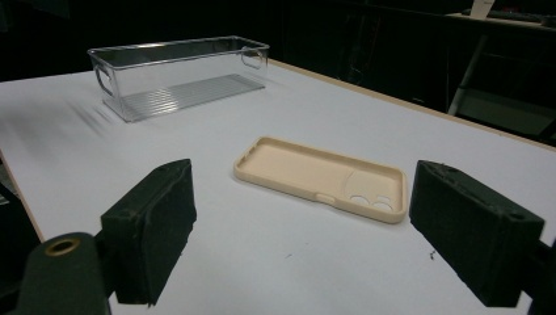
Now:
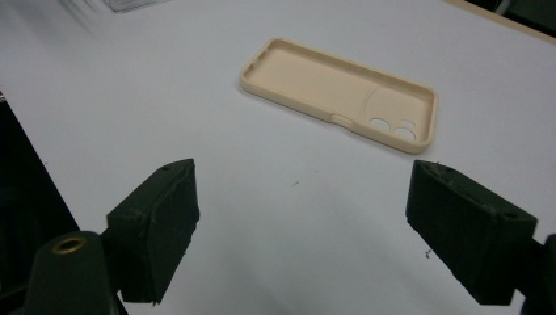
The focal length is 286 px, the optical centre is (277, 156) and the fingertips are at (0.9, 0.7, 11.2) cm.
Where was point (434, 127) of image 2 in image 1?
[406, 199]
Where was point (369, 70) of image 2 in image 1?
[343, 157]
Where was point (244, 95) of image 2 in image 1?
[238, 182]
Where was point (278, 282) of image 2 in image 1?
out of view
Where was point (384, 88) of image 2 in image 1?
[359, 171]
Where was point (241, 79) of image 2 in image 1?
[235, 169]
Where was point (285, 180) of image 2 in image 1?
[278, 253]
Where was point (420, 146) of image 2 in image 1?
[397, 215]
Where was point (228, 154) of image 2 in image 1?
[225, 232]
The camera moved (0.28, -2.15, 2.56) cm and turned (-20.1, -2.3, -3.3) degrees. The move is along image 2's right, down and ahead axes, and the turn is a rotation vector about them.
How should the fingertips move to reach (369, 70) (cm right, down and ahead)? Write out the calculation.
Same point in image 1: (343, 157)
Lens distortion: small
Without the rotation = (343, 157) rotated by (20.1, 2.3, 3.3) degrees = (363, 57)
Parallax in y = 57 - 70 = -13 px
Pixels from centre = 57 - 156 = -99 px
Depth = (focal length * move down - pixels from centre * move ahead) / parallax = (286 * (-2.15) - (-99) * 2.56) / (-13) = (-614.9 - (-253.44)) / (-13) = -361.46 / (-13) = 27.8 cm
Right of the camera: about 9.0 cm
Down from the camera: about -8.5 cm
Offset = (right, down, depth) - fingertips = (9.0, -8.5, 27.8) - (0.9, 0.7, 11.2) = (8.1, -9.2, 16.6) cm
Would closing now pinch that exact spot? no
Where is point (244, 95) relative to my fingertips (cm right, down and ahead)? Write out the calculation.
Same point in image 1: (238, 182)
Lens distortion: small
Without the rotation = (238, 182) rotated by (20.1, 2.3, 3.3) degrees = (250, 78)
Parallax in y = 78 - 95 = -17 px
Pixels from centre = 78 - 156 = -78 px
Depth = (focal length * move down - pixels from centre * move ahead) / parallax = (286 * (-2.15) - (-78) * 2.56) / (-17) = (-614.9 - (-199.68)) / (-17) = -415.22 / (-17) = 24.4 cm
Right of the camera = (x - centre x) * depth / focal length = (244 - 277) * 24.4 / 286 = -2.8 cm
Down from the camera = (y - centre y) * depth / focal length = (95 - 156) * 24.4 / 286 = -5.2 cm
Offset = (right, down, depth) - fingertips = (-2.8, -5.2, 24.4) - (0.9, 0.7, 11.2) = (-3.7, -5.9, 13.2) cm
Would closing now pinch that exact spot? no
